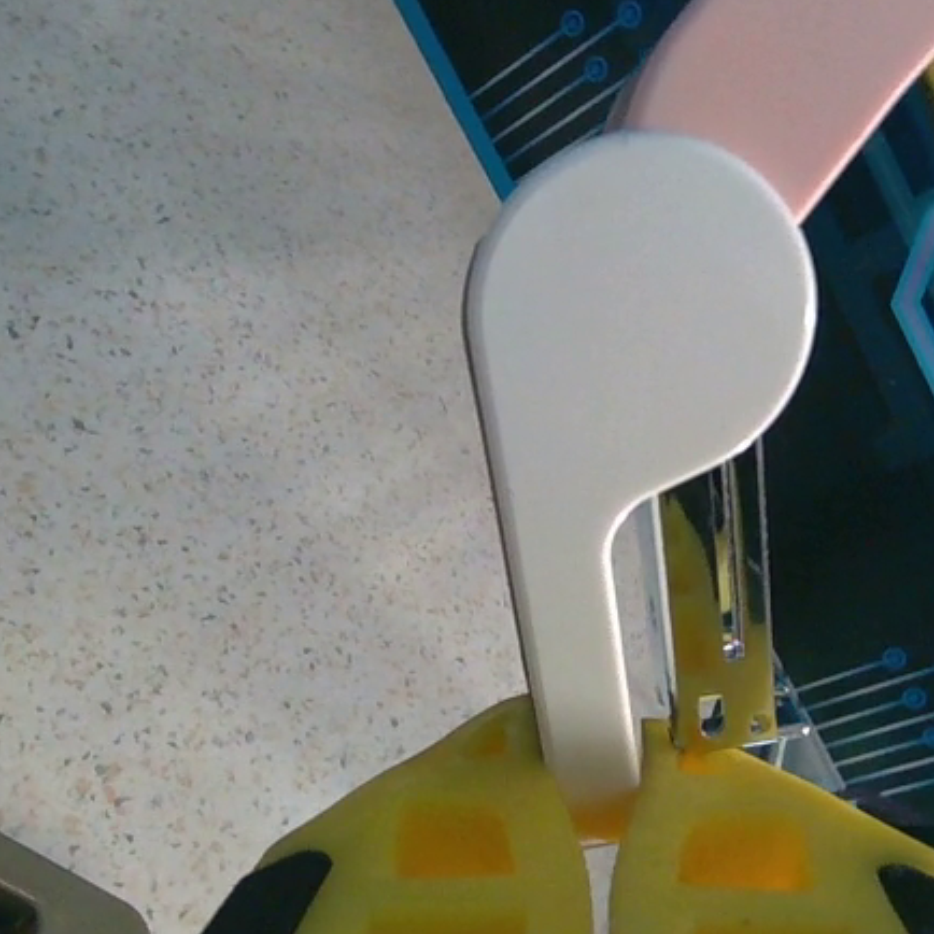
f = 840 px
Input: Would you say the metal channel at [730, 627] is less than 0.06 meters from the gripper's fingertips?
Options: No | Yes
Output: Yes
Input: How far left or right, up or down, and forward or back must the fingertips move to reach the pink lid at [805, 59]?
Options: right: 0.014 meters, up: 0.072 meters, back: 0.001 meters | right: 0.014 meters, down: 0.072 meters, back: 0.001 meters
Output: right: 0.014 meters, up: 0.072 meters, back: 0.001 meters
